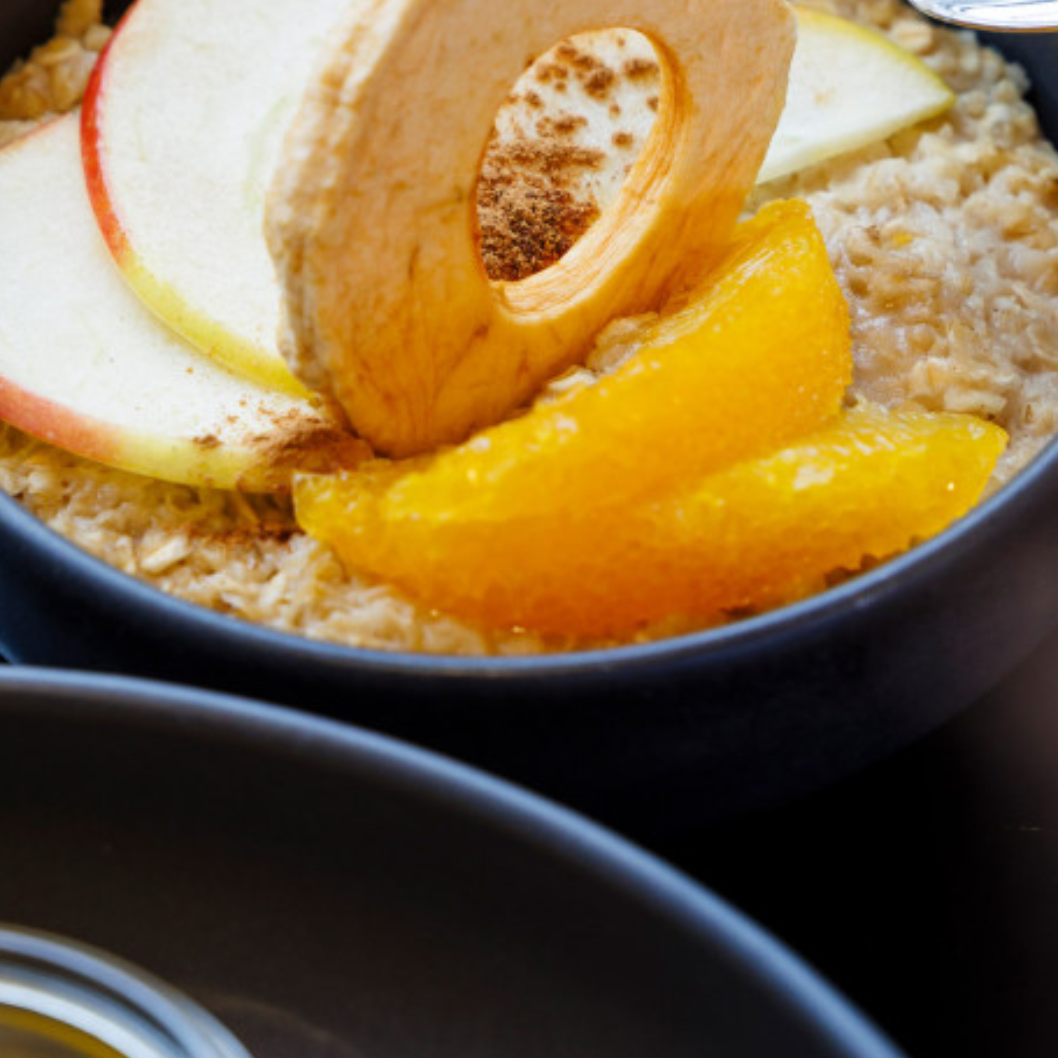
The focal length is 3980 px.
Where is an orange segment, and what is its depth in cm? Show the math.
Pixel: (608, 424)
Edge pixels: (347, 561), (842, 301)
Apparent size = √((842 − 347)² + (561 − 301)²) = 559 px
Actual size ≈ 6.0 cm
Depth = focal length × actual size ÷ apparent size = 3980 × 6.0 ÷ 559 = 42.7 cm
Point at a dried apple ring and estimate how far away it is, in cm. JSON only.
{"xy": [449, 94], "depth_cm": 41.8}
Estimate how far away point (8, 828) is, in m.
0.389
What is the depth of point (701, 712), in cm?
40.3
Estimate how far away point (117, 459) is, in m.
0.443
